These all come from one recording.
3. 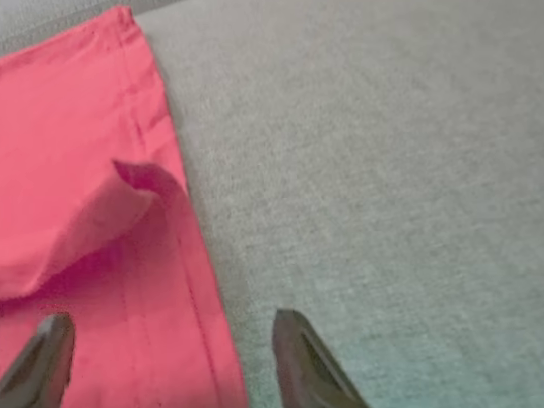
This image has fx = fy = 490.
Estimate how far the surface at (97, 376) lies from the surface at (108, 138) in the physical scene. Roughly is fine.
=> 0.10 m
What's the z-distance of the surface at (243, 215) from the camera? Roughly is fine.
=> 0.15 m
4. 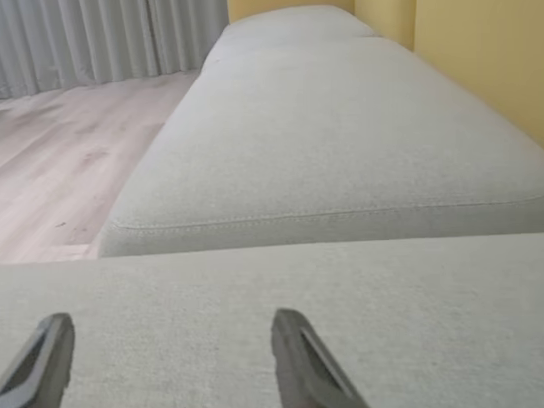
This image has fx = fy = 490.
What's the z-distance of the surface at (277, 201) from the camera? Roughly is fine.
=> 0.58 m
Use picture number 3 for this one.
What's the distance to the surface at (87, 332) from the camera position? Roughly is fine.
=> 0.12 m
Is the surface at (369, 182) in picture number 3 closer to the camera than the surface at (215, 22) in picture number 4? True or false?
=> True
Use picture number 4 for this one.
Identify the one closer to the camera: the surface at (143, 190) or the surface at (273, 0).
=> The surface at (143, 190)
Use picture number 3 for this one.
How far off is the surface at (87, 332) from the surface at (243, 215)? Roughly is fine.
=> 0.06 m
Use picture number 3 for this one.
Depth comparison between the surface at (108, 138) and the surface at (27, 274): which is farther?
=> The surface at (108, 138)
